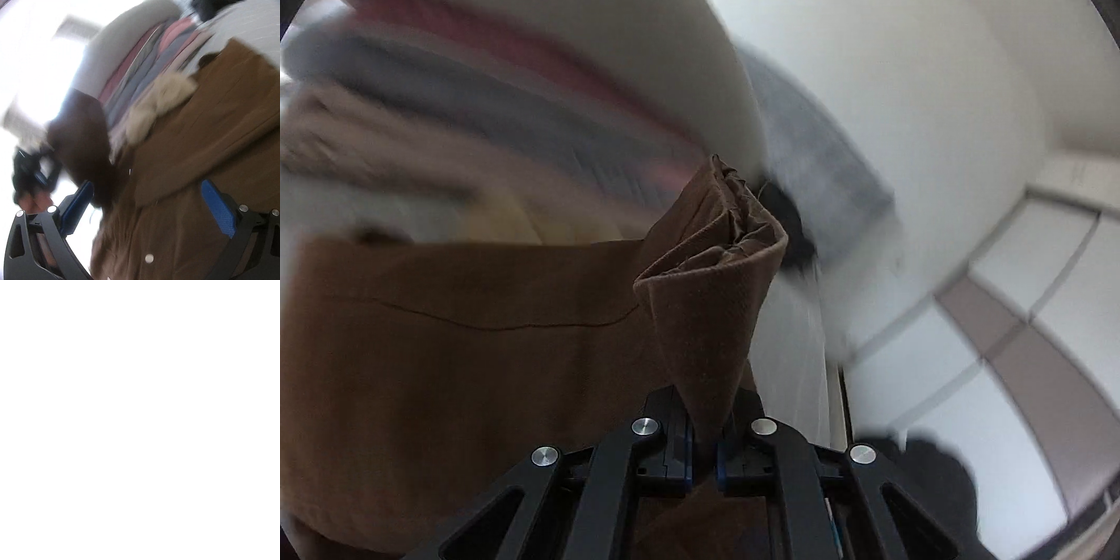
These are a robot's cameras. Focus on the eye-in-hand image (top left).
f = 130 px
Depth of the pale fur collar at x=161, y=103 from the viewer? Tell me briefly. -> Maybe 35.8 centimeters.
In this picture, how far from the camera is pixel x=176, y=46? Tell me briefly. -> Its depth is about 41.6 centimeters.
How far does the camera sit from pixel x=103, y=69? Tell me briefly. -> It's roughly 51.3 centimeters from the lens.
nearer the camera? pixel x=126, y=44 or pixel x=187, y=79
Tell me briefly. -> The closer one is pixel x=187, y=79.
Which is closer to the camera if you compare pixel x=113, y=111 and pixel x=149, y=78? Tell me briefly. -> Should be pixel x=149, y=78.
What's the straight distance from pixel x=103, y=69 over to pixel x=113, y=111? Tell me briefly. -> I'd say 20.5 centimeters.
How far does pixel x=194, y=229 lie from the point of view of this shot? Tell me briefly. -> About 12.2 centimeters from the camera.
